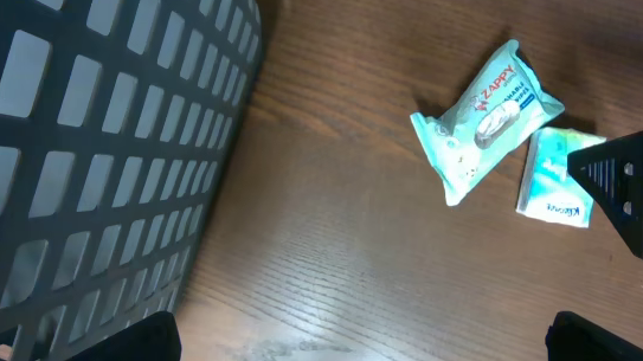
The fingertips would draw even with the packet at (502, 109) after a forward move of 22.7 centimetres.
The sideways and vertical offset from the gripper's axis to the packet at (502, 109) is 11.1 centimetres to the right and 0.4 centimetres up.
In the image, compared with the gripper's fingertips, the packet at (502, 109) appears higher.
